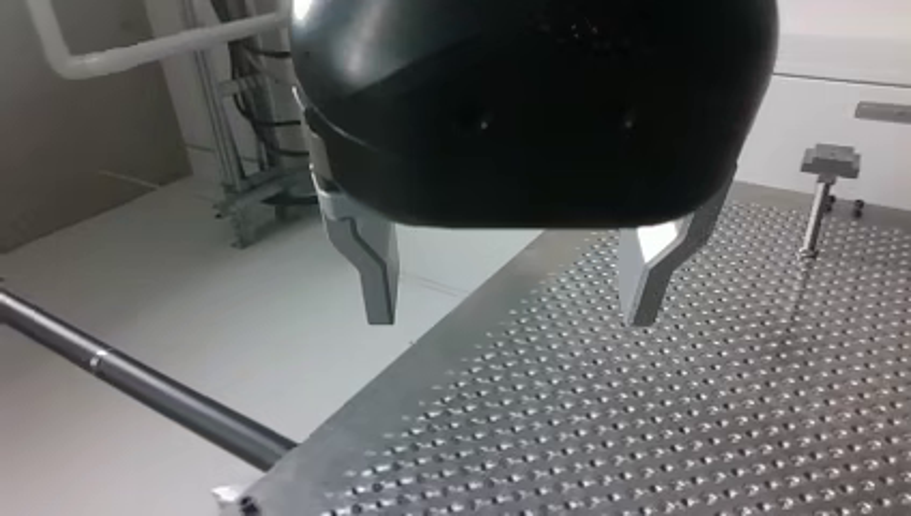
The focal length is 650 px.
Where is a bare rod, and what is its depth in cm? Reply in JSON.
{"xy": [138, 377], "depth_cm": 56.9}
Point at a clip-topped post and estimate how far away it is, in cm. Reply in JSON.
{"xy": [828, 181], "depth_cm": 59.6}
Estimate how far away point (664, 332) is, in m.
0.551
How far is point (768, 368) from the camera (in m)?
0.506
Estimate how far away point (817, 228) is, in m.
0.641
